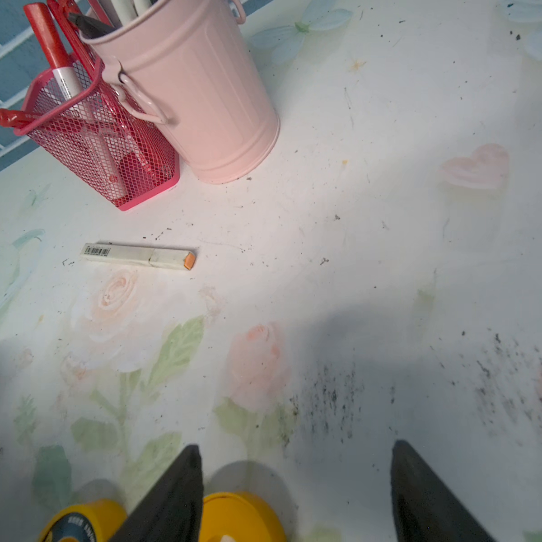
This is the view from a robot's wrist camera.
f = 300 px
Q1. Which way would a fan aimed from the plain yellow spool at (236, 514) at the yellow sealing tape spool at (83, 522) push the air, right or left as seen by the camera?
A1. left

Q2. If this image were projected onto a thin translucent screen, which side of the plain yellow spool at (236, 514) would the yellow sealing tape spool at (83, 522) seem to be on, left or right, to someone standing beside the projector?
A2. left

